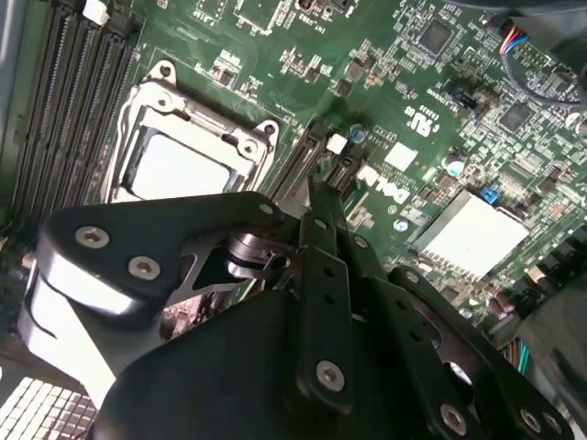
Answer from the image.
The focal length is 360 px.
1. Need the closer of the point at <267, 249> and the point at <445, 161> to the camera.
the point at <267, 249>
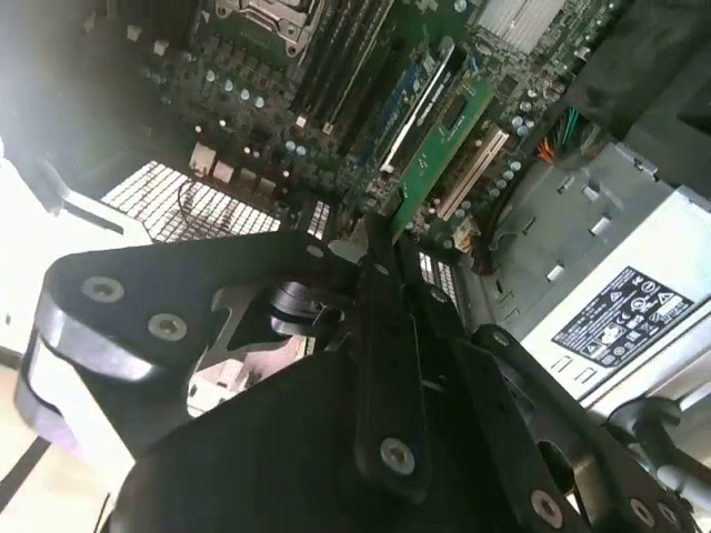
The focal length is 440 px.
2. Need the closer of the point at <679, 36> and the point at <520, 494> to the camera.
the point at <520, 494>
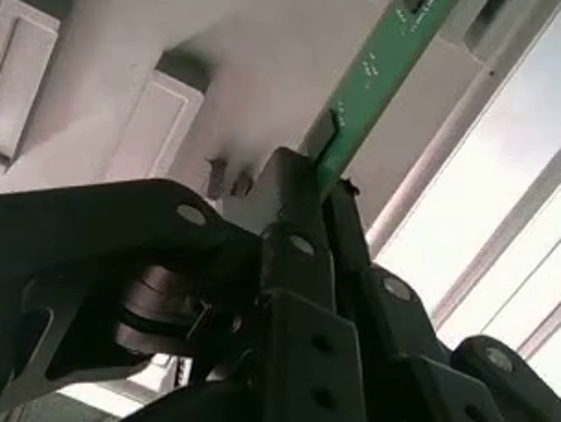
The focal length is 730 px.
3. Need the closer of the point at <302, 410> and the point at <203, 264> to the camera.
the point at <302, 410>
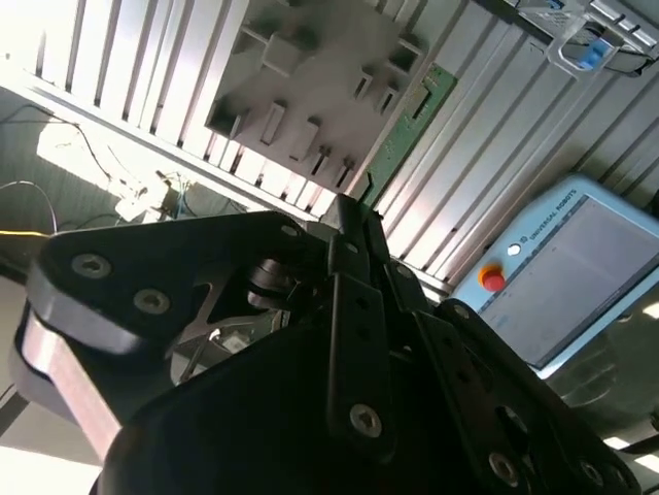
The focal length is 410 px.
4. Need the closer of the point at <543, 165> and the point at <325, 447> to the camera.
the point at <325, 447>
